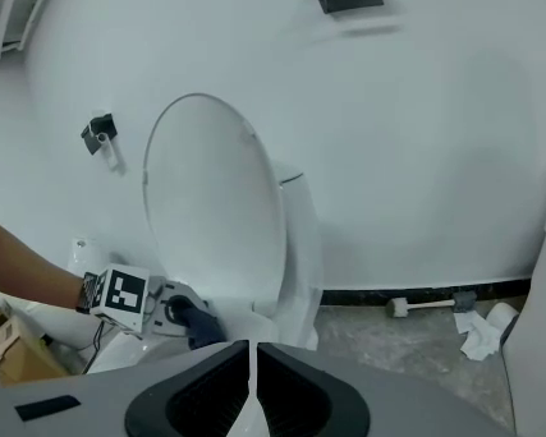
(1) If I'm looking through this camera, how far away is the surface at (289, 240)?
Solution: 13.2 inches
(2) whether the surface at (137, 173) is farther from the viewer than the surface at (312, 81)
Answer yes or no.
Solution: Yes
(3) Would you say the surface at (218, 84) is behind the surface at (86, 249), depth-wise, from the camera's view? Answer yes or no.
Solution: No
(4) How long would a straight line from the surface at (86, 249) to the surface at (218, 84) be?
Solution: 44.5 inches
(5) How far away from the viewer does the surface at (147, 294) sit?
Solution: 9.4 inches
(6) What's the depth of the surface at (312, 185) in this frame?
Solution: 24.3 inches
